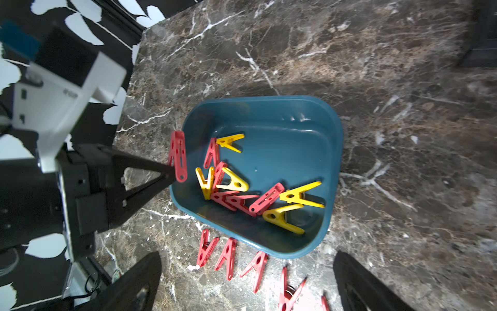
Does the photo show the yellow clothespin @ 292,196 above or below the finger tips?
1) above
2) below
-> 1
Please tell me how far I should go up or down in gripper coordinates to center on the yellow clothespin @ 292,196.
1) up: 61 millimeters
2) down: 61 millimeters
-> 2
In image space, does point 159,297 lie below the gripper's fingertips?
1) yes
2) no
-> 1
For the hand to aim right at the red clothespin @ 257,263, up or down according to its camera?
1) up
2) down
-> 2
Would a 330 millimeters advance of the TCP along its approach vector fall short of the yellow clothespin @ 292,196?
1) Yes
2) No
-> 2
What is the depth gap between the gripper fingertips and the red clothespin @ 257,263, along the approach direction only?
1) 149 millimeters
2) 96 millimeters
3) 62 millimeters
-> 2
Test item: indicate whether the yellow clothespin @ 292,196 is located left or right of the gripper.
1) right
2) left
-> 1
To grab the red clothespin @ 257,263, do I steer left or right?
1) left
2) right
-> 2
